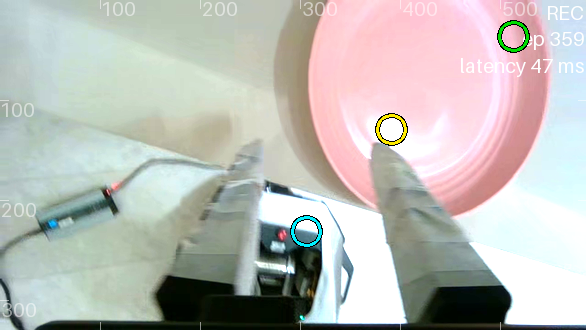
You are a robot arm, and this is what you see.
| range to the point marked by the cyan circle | 928 millimetres. |
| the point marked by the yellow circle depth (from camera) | 235 millimetres. |
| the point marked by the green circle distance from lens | 234 millimetres. |
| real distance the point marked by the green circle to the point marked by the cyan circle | 768 millimetres. |
